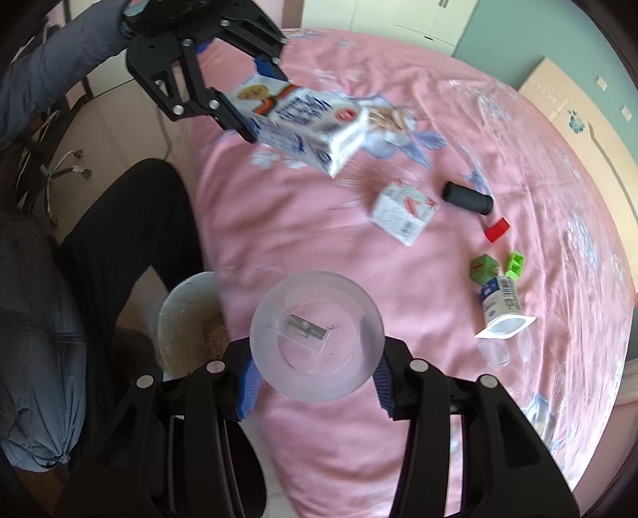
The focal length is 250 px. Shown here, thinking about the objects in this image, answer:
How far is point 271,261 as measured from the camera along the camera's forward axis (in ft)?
0.781

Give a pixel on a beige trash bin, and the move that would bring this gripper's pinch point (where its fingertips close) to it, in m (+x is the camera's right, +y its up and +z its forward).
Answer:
(187,315), offset (-0.308, -0.091, 0.385)

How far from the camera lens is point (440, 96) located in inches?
18.60

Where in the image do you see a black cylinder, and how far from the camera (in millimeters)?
(466, 197), 292 millimeters

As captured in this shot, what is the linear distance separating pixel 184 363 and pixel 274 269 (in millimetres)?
391

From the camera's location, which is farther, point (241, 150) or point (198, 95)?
point (241, 150)

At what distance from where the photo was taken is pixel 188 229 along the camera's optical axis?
48.7 centimetres

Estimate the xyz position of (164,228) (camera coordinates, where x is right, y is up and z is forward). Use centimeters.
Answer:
(-30.2, 6.6, 41.7)

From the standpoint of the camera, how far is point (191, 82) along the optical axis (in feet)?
0.403

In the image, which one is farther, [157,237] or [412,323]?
[157,237]

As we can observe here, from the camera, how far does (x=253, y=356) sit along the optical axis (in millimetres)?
84

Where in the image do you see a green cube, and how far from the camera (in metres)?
(482, 269), 0.254 metres

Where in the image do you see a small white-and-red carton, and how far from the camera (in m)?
(402, 211), 0.232 m

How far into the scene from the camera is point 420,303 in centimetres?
24.1

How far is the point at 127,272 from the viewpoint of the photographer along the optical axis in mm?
367

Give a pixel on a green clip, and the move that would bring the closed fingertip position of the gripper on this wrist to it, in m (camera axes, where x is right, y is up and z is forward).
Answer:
(515,263), offset (0.298, 0.034, 0.147)

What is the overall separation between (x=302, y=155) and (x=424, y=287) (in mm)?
187

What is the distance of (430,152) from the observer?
347 millimetres

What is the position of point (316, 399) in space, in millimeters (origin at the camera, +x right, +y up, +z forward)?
(0, -50, 79)

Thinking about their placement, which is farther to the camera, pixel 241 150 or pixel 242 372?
pixel 241 150

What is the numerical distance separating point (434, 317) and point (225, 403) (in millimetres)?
236

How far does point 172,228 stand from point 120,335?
13.82 inches

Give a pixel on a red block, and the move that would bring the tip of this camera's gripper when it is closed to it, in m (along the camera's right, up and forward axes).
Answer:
(497, 230), offset (0.261, 0.082, 0.153)
